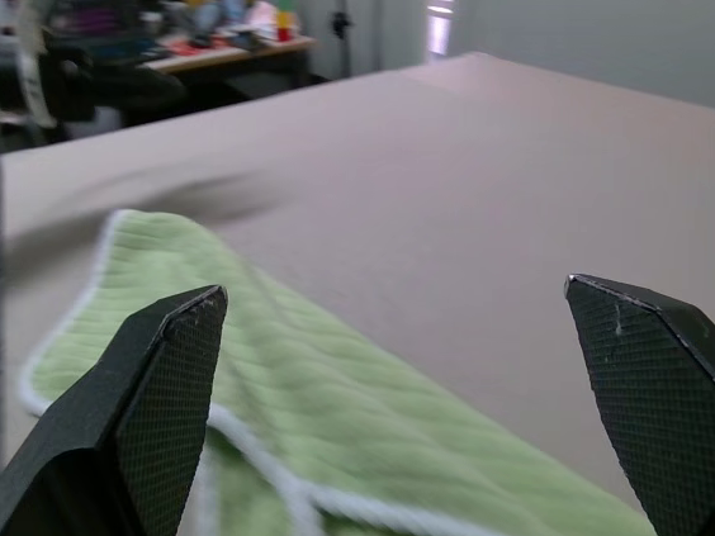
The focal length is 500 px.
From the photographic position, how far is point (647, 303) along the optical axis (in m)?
0.078

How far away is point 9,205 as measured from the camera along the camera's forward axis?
0.462 meters

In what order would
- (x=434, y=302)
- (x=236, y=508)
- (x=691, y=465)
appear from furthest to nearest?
(x=434, y=302) → (x=236, y=508) → (x=691, y=465)

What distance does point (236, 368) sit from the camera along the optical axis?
262 mm

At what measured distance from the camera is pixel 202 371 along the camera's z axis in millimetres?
87

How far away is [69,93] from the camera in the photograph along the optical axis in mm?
388

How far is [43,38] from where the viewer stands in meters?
0.367

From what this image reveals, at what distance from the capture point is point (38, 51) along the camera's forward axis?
365mm

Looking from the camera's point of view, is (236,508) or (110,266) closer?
(236,508)

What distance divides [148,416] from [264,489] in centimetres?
15.3

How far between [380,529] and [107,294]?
0.806 feet

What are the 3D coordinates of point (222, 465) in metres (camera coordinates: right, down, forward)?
(-0.057, 0.084, 0.209)

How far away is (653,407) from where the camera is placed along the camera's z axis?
7.4 centimetres

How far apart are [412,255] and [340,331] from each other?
9.7cm

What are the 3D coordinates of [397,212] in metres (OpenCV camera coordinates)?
(0.033, -0.046, 0.414)

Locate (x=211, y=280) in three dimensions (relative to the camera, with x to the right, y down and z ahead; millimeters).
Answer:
(-96, 8, 328)

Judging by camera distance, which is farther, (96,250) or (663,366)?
(96,250)

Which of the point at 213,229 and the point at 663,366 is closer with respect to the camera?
the point at 663,366

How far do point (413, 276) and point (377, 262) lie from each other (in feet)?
0.100

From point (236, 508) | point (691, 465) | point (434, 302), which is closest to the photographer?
point (691, 465)

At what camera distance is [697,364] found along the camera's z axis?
6.6 cm

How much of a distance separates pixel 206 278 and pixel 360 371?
0.435 feet

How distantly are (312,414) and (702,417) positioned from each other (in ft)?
0.612
